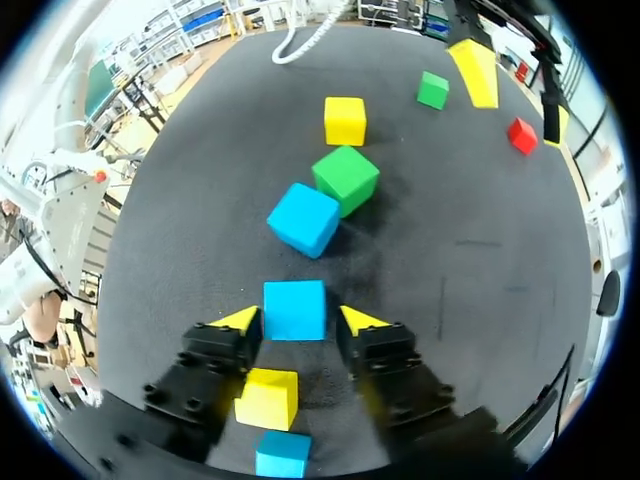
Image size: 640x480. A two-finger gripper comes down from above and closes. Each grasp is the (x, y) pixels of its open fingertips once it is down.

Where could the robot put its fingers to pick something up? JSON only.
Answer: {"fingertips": [[269, 202], [350, 259]]}

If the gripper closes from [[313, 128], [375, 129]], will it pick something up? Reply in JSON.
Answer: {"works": true}

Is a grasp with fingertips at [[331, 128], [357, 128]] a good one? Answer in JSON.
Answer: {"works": false, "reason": "too_narrow"}

